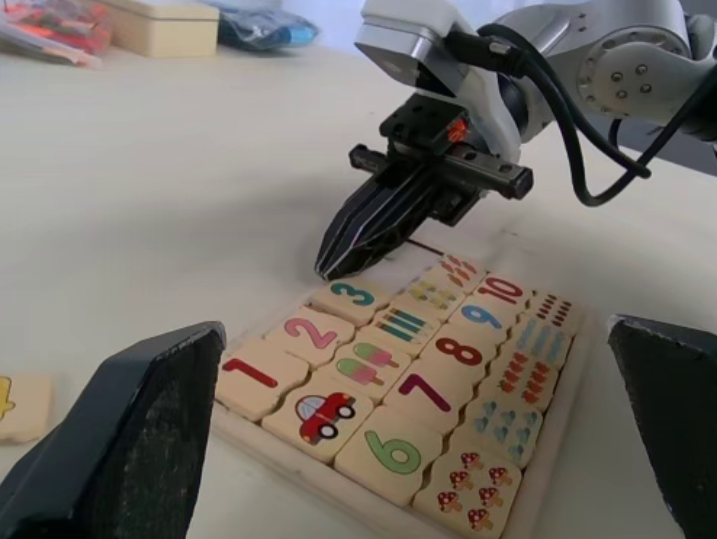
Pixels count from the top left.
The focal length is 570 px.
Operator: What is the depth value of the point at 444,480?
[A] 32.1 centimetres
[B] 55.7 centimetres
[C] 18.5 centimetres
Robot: C
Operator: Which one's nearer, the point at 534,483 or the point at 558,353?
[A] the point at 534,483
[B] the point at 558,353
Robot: A
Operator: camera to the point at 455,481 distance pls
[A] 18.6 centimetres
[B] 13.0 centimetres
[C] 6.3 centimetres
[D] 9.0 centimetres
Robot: A
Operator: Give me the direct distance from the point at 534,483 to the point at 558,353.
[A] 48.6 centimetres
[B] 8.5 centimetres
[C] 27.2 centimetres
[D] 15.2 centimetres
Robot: B
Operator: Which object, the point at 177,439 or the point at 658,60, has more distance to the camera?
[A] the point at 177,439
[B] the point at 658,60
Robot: B
